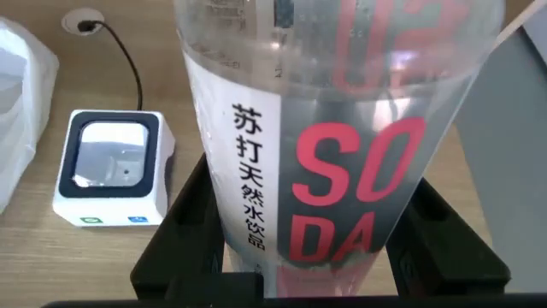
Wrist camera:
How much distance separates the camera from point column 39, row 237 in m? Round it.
0.30 m.
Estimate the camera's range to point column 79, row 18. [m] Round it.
0.47 m.
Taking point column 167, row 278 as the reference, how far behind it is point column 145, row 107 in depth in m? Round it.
0.34 m.
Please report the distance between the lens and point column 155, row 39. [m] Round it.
0.48 m.
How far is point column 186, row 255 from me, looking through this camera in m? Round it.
0.07 m.
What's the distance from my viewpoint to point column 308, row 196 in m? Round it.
0.06 m.
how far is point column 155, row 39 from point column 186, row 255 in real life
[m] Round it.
0.49 m.
